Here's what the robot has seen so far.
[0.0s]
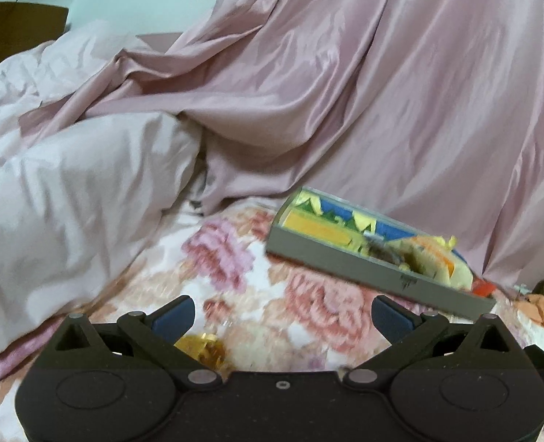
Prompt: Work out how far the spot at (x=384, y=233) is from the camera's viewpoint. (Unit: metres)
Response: Looks like 0.526m.

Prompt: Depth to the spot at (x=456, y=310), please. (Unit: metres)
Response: It's about 0.301m away.

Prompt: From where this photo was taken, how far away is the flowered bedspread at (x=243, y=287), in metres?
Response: 0.354m or so.

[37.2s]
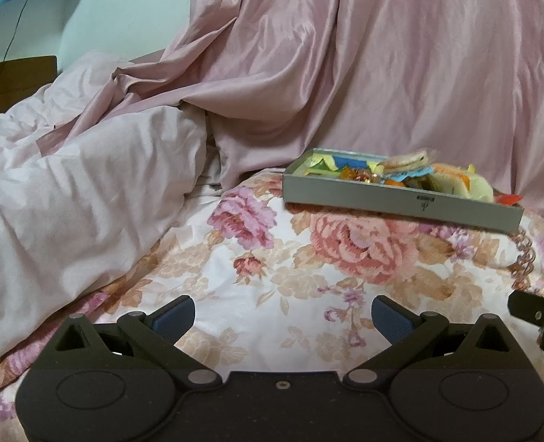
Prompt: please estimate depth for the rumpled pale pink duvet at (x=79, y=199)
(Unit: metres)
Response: It's about 0.225m away.

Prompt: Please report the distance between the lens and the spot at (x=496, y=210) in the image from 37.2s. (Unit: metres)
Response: The depth is 0.268m.

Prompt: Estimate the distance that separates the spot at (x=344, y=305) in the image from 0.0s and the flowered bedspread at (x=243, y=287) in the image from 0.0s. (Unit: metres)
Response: Estimated: 0.134m.

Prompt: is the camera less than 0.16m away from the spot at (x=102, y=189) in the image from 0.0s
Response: No.

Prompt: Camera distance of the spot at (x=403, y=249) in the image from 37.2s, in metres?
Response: Around 0.329m.

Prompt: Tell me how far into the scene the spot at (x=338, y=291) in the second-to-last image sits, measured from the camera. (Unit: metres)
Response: 0.341m from the camera.

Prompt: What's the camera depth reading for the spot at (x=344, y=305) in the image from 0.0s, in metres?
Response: Roughly 0.338m.

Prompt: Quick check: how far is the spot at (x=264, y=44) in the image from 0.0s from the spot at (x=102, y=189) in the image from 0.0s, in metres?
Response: Roughly 0.414m.

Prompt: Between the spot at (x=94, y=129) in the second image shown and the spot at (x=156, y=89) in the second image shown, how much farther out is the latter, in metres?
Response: by 0.201m

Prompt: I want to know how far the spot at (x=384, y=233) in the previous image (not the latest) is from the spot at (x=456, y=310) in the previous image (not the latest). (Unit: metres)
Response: It's about 0.246m.

